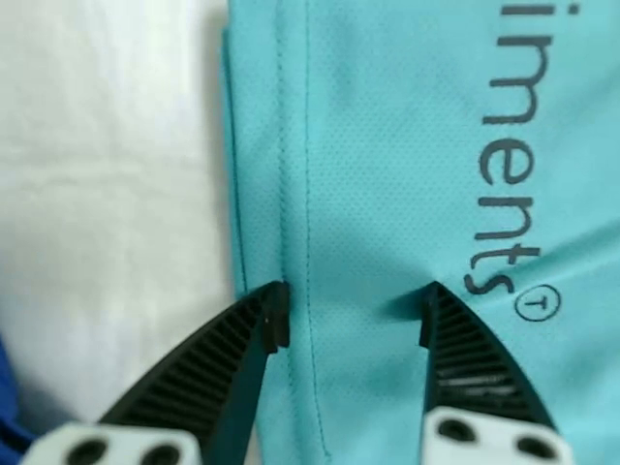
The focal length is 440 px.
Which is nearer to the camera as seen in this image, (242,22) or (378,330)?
(242,22)

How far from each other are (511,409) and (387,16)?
0.281 feet

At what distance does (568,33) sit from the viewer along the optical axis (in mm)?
105

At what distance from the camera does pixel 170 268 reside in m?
0.125

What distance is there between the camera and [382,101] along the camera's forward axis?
0.107 meters

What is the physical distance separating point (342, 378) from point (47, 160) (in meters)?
0.103

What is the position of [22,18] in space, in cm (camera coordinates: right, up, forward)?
(-7.2, 5.3, 10.9)

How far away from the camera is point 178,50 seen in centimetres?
11.1

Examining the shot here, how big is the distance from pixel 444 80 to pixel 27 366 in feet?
0.476

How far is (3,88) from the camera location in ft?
0.373

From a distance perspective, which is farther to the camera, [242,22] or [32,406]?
[32,406]

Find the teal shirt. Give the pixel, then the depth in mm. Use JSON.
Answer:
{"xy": [387, 174], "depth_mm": 111}

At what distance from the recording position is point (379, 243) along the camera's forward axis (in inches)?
4.56

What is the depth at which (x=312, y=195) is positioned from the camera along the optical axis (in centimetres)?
11.2

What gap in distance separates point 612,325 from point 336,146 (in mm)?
95

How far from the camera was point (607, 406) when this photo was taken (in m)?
0.134

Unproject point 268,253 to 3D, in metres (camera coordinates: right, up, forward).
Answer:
(-0.011, -0.006, 0.118)
